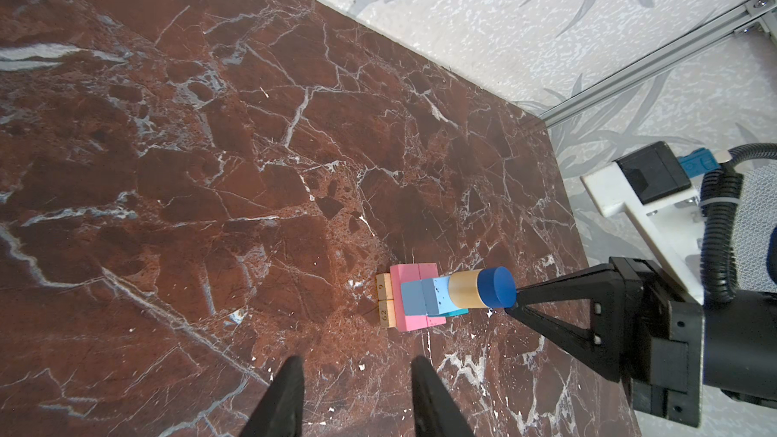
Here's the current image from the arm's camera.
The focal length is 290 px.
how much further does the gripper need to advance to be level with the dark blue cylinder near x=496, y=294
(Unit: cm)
Looks like 11.1 centimetres.
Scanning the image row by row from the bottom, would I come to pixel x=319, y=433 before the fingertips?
Yes.
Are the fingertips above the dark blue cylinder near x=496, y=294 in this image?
No.
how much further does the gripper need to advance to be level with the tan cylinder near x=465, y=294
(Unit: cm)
Looks like 12.8 centimetres.
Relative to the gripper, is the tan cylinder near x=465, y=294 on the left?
no
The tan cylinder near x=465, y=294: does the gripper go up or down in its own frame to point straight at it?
The gripper should go down.
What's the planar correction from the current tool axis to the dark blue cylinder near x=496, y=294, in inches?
It's 4.2 inches right and 2.7 inches down.
